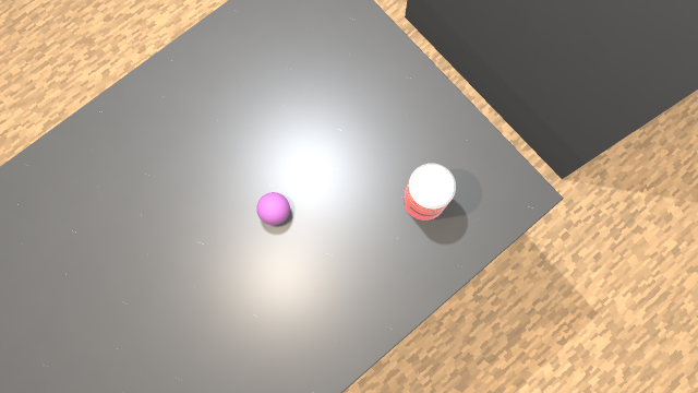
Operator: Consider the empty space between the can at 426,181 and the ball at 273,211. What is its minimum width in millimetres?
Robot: 198 millimeters
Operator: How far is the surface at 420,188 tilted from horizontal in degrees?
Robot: 0°
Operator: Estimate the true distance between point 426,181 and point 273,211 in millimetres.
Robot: 258 millimeters
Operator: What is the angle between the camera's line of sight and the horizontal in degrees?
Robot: 77°
